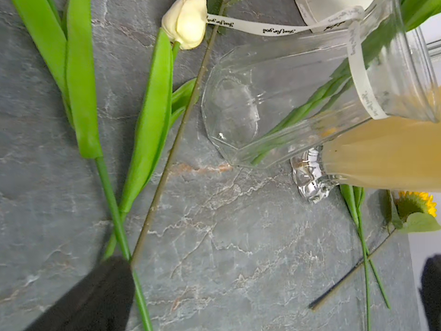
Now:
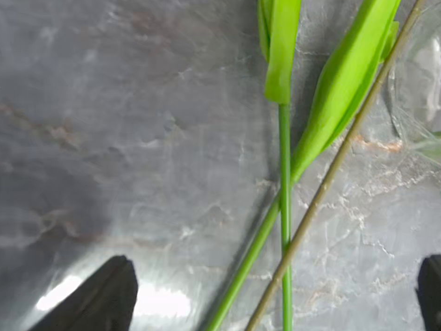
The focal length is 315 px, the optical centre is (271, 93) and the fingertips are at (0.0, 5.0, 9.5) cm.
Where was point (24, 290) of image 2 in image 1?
out of view
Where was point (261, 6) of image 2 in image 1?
[63, 96]
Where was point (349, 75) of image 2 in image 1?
[149, 125]
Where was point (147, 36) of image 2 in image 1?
out of view
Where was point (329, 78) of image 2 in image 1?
[137, 131]
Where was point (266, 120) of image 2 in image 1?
[92, 175]
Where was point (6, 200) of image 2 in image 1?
out of view
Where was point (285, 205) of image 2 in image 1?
[120, 235]
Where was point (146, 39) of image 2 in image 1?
out of view
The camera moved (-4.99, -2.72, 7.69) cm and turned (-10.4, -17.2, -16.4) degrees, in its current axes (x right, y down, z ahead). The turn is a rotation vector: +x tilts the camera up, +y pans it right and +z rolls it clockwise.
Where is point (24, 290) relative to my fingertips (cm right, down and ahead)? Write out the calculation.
Same point in image 1: out of view, so can't triangulate
Depth by eye ≈ 9.4 cm
Right of the camera ≈ -7.4 cm
Down from the camera ≈ 5.5 cm
Offset = (right, down, depth) − fingertips = (-7.4, 5.5, 9.4) − (0.0, 5.0, 9.5) = (-7.4, 0.5, -0.1) cm
Is that point where the fingertips would close? no
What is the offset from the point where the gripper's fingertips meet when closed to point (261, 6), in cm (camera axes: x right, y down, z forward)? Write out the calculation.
Same point in image 1: (63, 96)
Lens distortion: small
With the camera's turn undone = (63, 96) rotated by (10.4, 17.2, 16.4) degrees = (189, 1)
Parallax in x = 189 − 261 = -72 px
Pixels from centre = 189 − 271 = -82 px
Depth = (focal length × move right − pixels from centre × move ahead) / parallax = (315 × (-4.99) − (-82) × 7.69) / (-72) = (-1571.85 − (-630.58)) / (-72) = -941.27 / (-72) = 13.1 cm
Right of the camera ≈ -0.4 cm
Down from the camera ≈ -3.4 cm
Offset = (right, down, depth) − fingertips = (-0.4, -3.4, 13.1) − (0.0, 5.0, 9.5) = (-0.4, -8.4, 3.6) cm
Is that point where the fingertips would close? no
